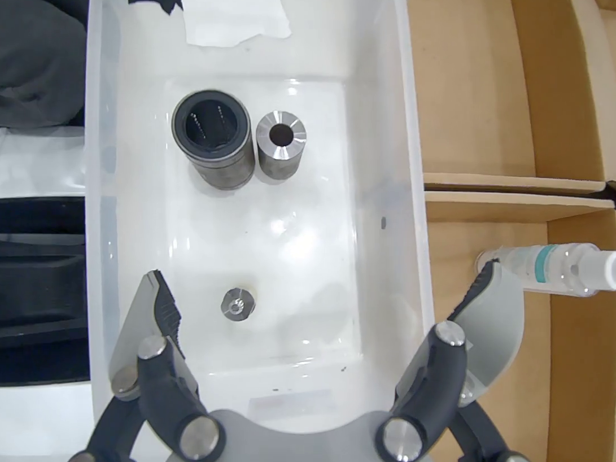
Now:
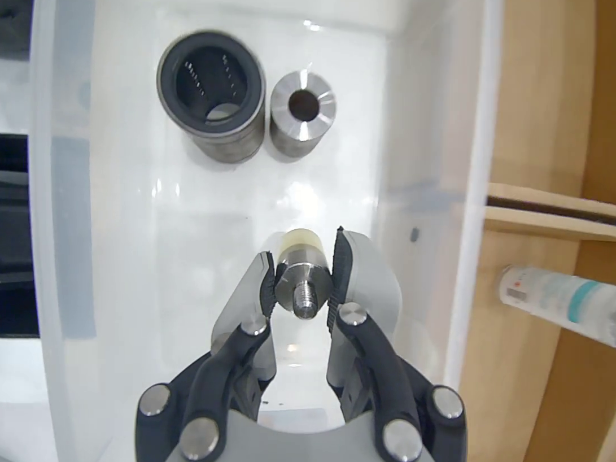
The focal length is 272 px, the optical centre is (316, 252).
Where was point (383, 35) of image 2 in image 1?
[340, 81]
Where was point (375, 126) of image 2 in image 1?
[344, 149]
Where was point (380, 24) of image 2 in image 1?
[336, 73]
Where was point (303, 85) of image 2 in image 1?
[279, 120]
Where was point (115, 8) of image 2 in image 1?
[132, 84]
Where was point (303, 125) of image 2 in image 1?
[283, 149]
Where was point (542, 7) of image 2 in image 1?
[468, 38]
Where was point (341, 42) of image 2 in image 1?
[308, 89]
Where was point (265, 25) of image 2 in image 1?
[248, 84]
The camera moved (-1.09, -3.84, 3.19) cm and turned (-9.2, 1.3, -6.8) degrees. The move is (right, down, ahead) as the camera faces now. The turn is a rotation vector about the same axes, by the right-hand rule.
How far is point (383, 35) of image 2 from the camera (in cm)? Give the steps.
Same point in image 1: (340, 81)
Lens distortion: too large to triangulate
Depth ≈ 20.0 cm
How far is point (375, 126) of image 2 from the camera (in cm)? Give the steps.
Same point in image 1: (344, 149)
Lens distortion: small
Corrected for the turn = (344, 149) rotated by (9.2, -1.3, 6.8) degrees = (355, 100)
Disparity in y = 100 - 126 = -26 px
Pixels from centre = 100 - 252 = -152 px
Depth = (focal length * move down - pixels from centre * move ahead) / disparity = (272 * (-3.84) - (-152) * 3.19) / (-26) = (-1044.48 - (-484.88)) / (-26) = -559.6 / (-26) = 21.5 cm
